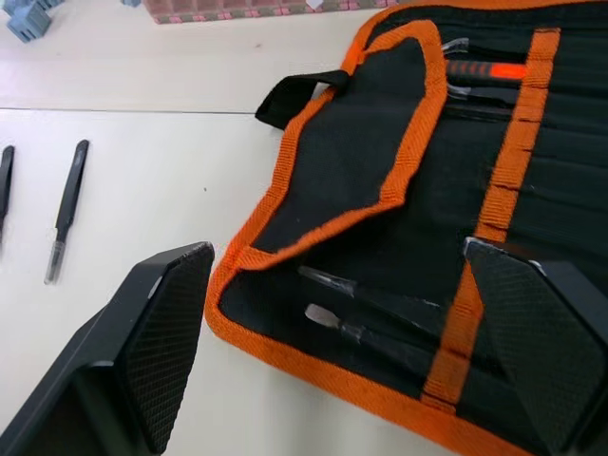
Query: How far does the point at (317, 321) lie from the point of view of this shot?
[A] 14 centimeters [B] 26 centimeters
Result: A
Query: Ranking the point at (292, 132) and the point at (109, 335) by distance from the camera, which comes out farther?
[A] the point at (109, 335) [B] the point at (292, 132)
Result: B
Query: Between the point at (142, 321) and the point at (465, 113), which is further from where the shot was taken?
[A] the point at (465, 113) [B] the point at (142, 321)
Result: A
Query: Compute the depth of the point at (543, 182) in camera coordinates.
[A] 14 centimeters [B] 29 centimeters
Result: A
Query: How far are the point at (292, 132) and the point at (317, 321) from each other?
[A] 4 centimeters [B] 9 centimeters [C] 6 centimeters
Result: B
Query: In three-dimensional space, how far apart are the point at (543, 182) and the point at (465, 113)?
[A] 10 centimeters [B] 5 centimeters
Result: B
